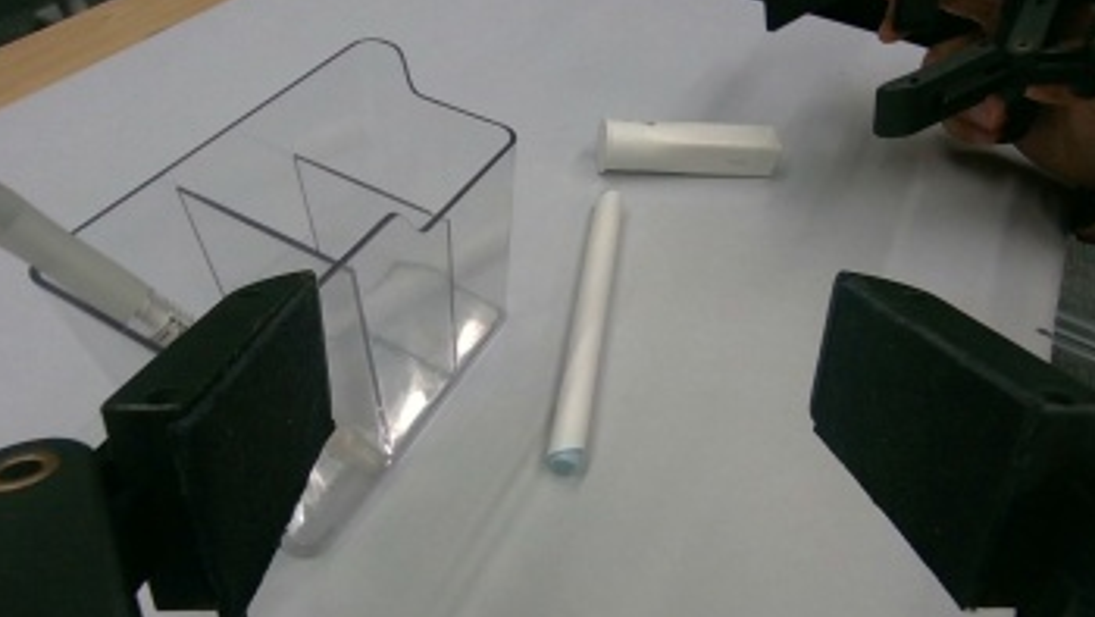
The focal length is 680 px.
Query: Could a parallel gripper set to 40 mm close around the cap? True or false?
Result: True.
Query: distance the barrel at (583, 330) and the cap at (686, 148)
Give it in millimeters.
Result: The barrel and the cap are 125 mm apart.
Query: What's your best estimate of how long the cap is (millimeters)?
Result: The object referred to as the cap is roughly 91 mm long.
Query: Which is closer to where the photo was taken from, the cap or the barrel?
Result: Of the cap and the barrel, the camera is closer to the barrel.
